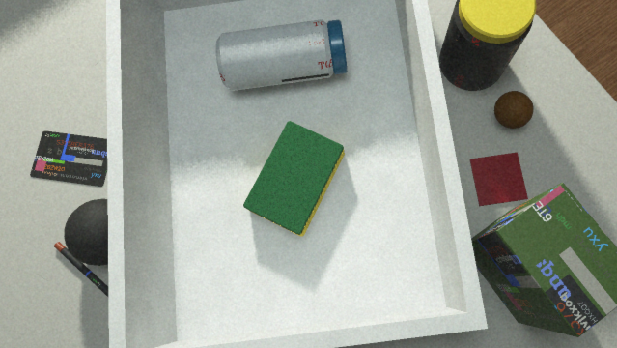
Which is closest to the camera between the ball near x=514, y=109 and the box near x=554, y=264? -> The box
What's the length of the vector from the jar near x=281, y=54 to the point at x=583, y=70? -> 13.2 in
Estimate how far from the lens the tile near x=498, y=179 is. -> 21.5 in
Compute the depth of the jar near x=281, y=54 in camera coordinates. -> 21.2 in
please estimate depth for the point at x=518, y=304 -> 18.4 in
